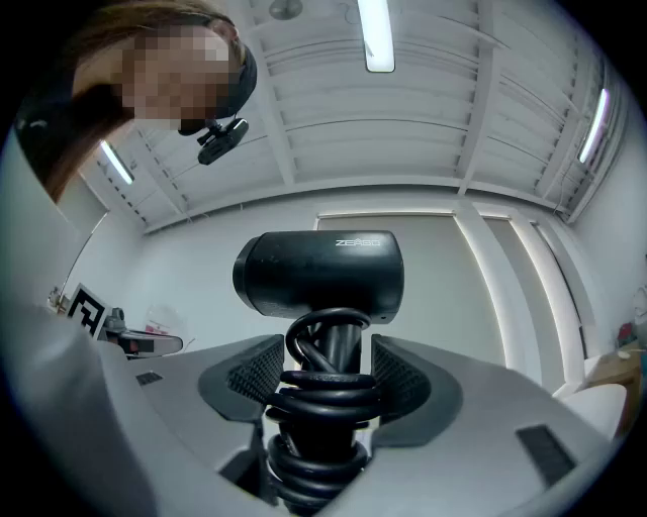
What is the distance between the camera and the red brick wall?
I can't find the red brick wall in this picture.

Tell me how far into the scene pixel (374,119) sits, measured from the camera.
1.16 meters

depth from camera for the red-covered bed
I don't see the red-covered bed anywhere in the frame.

